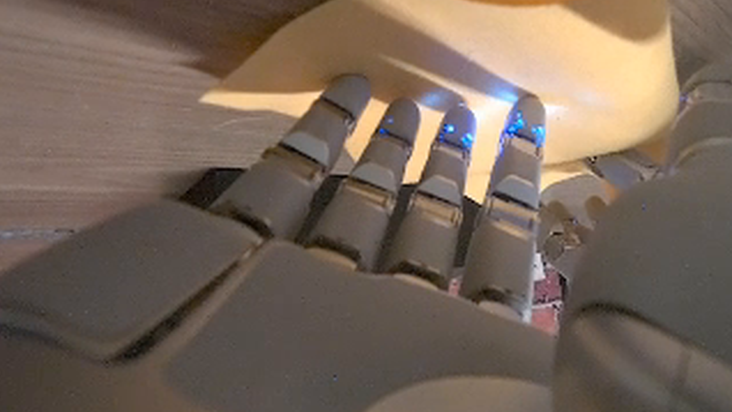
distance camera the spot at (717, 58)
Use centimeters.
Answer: It's roughly 16.4 cm from the lens.
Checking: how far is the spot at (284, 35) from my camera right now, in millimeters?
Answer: 121 mm, roughly.
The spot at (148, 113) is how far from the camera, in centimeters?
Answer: That's 15.5 cm.
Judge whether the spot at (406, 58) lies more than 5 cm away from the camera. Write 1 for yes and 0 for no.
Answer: 1
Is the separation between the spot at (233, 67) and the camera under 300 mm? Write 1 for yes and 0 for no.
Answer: 1
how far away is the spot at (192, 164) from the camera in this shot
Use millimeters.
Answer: Depth: 190 mm.
